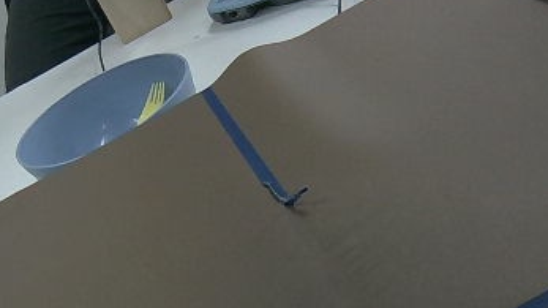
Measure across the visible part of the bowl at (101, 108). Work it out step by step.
Physical size ~ 19.6 cm
Opposite edges: (16, 157), (187, 62)
Size in the image = sqrt((187 - 16)**2 + (157 - 62)**2) = 196 px
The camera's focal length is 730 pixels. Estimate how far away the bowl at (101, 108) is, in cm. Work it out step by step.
Distance = focal length * physical size / size in the image = 730 * 19.6 / 196 = 73.0 cm
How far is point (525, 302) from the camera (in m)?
0.323
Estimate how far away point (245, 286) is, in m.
0.415
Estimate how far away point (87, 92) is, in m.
0.810
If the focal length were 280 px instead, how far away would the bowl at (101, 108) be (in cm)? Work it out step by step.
Distance = focal length * physical size / size in the image = 280 * 19.6 / 196 = 28.0 cm
